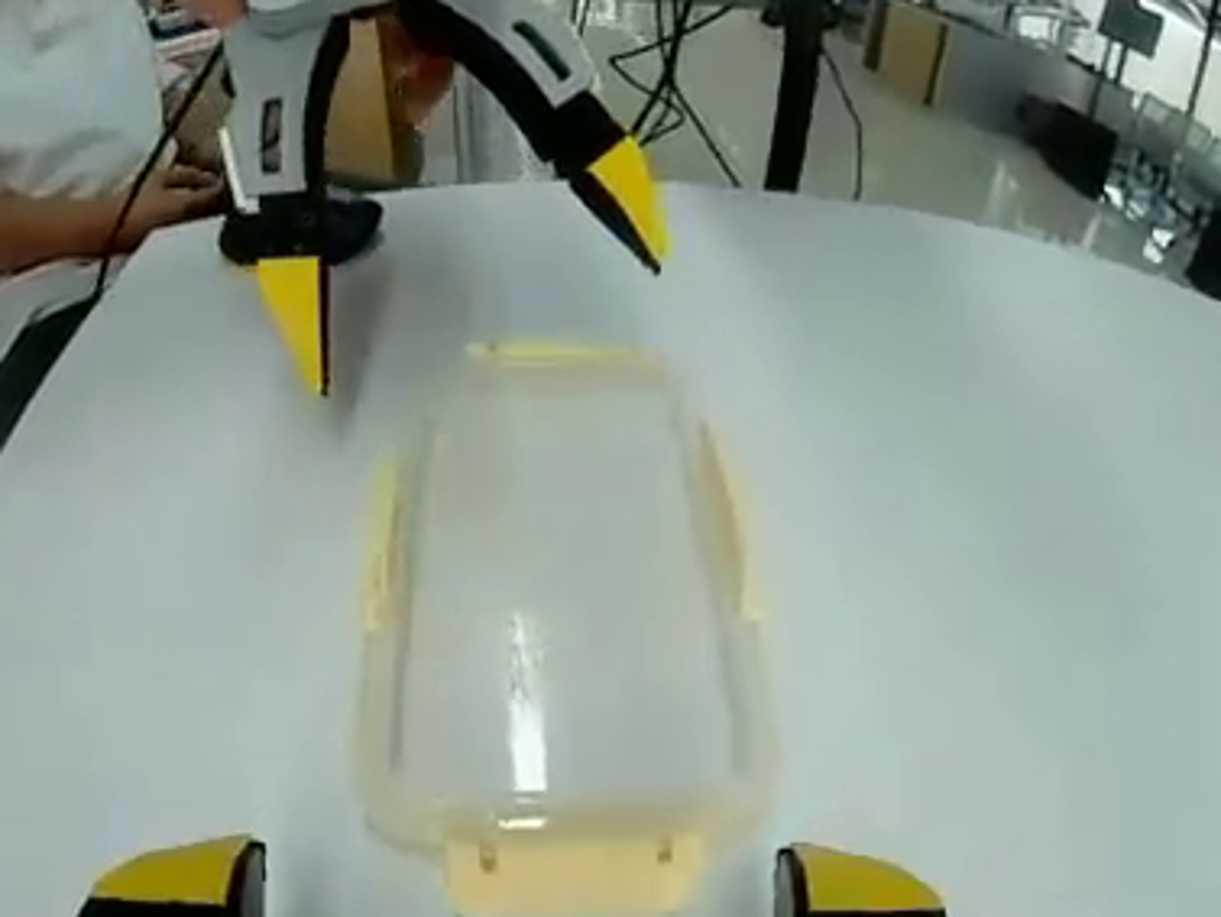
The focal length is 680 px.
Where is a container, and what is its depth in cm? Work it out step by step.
Location: (552, 630)
Edges: (364, 630), (756, 630)
Apparent size = 756 - 364 = 392 px
Actual size ~ 11.5 cm
Depth = focal length * actual size / apparent size = 680 * 11.5 / 392 = 19.9 cm
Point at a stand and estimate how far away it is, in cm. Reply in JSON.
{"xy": [795, 79], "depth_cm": 48.7}
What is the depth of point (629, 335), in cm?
28.4
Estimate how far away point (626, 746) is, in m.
0.170
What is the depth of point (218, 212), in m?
0.622
